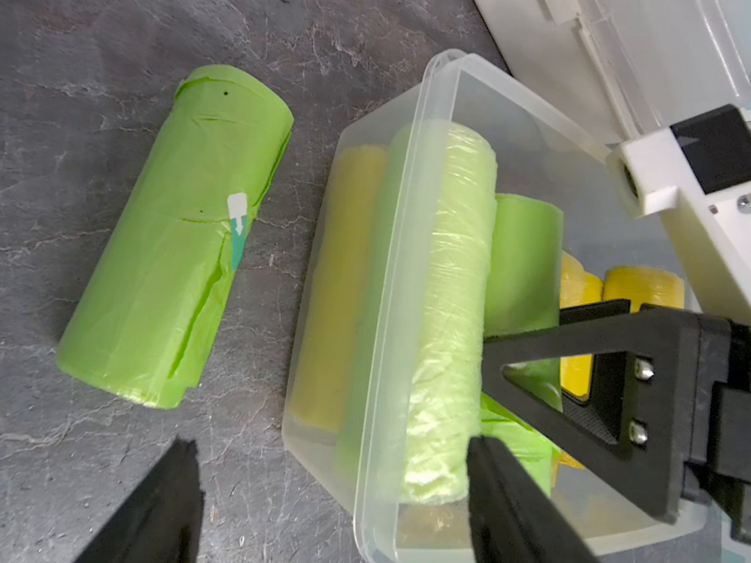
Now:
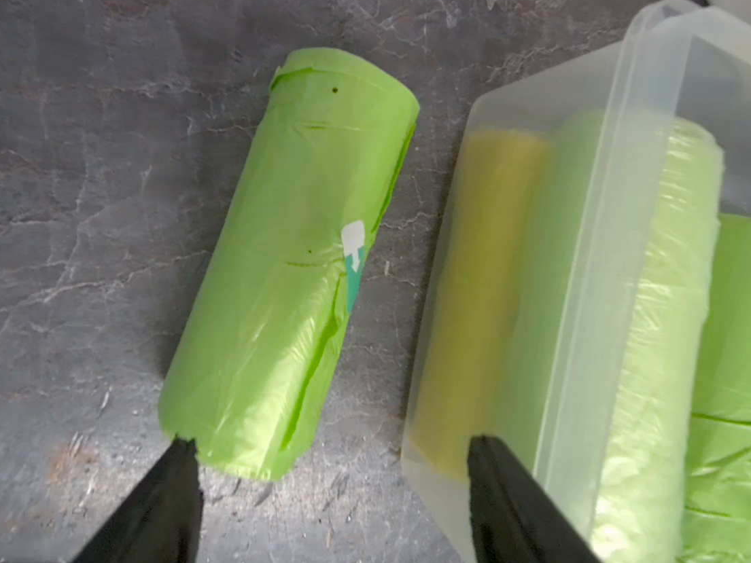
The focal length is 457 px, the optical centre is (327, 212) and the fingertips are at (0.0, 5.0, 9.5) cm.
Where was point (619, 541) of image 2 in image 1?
[431, 422]
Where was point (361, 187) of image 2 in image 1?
[245, 167]
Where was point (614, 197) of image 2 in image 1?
[418, 171]
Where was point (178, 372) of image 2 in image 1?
[78, 318]
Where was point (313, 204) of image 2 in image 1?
[205, 176]
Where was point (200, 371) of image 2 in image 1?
[99, 310]
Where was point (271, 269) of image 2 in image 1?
[168, 224]
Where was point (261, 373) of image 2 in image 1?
[154, 306]
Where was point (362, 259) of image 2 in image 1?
[245, 227]
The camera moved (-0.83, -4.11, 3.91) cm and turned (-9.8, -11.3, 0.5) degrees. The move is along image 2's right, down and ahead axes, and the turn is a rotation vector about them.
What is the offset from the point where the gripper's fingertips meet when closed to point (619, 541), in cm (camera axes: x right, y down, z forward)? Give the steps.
In image 1: (431, 422)
Lens distortion: small
Corrected for the turn = (431, 422) rotated by (9.8, 11.3, -0.5) degrees = (523, 342)
Shift in y = 342 - 541 = -199 px
Pixels from centre = 342 - 212 = 130 px
Depth = (focal length * move down - pixels from centre * move ahead) / shift = (457 * (-4.11) - 130 * 3.91) / (-199) = (-1878.27 - 508.3) / (-199) = -2386.57 / (-199) = 12.0 cm
Right of the camera: about 7.7 cm
Down from the camera: about 8.1 cm
Offset = (right, down, depth) - fingertips = (7.7, 8.1, 12.0) - (0.0, 5.0, 9.5) = (7.7, 3.1, 2.5) cm
Between the fingers? no
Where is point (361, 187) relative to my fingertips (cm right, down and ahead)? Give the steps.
In image 1: (245, 167)
Lens distortion: small
Corrected for the turn = (245, 167) rotated by (9.8, 11.3, -0.5) degrees = (334, 87)
Shift in y = 87 - 187 = -100 px
Pixels from centre = 87 - 212 = -125 px
Depth = (focal length * move down - pixels from centre * move ahead) / shift = (457 * (-4.11) - (-125) * 3.91) / (-100) = (-1878.27 - (-488.75)) / (-100) = -1389.52 / (-100) = 13.9 cm
Right of the camera = (x - centre x) * depth / focal length = (361 - 327) * 13.9 / 457 = 1.0 cm
Down from the camera = (y - centre y) * depth / focal length = (187 - 212) * 13.9 / 457 = -0.8 cm
Offset = (right, down, depth) - fingertips = (1.0, -0.8, 13.9) - (0.0, 5.0, 9.5) = (1.0, -5.8, 4.4) cm
Between the fingers? no
